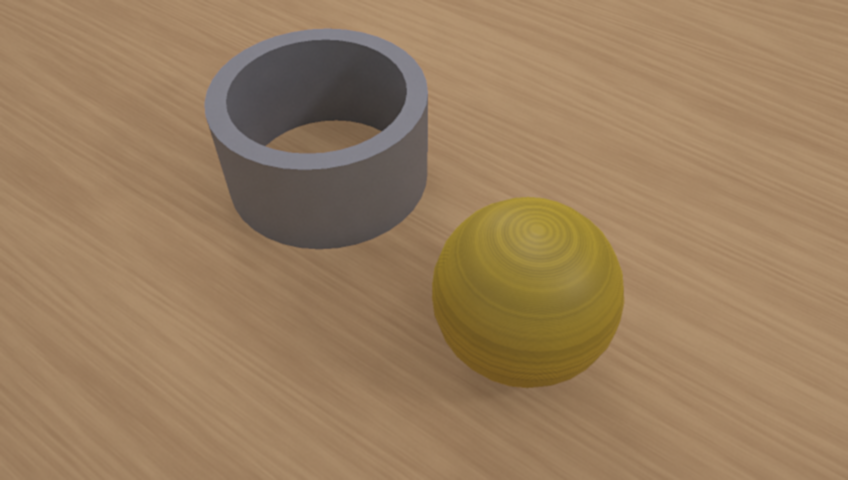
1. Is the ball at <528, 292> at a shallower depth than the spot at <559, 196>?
Yes.
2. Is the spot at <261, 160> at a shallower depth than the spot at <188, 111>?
Yes.
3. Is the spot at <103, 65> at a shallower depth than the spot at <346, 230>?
No.
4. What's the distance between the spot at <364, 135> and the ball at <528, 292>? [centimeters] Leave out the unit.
16.4
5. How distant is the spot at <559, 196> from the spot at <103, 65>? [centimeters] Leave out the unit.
26.0
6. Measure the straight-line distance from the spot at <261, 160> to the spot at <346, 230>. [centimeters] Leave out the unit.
4.8
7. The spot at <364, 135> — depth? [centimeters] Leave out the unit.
34.8
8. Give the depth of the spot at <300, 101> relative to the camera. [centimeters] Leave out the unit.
34.2
